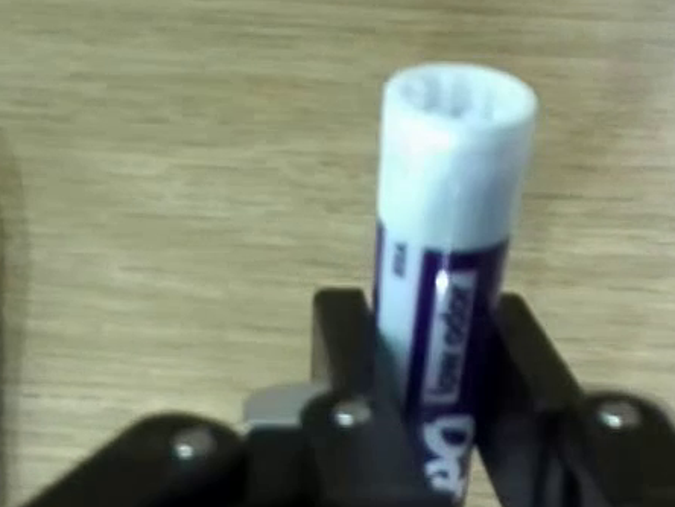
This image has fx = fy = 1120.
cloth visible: false
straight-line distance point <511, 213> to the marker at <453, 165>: 13 mm
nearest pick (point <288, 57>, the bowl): no bowl visible
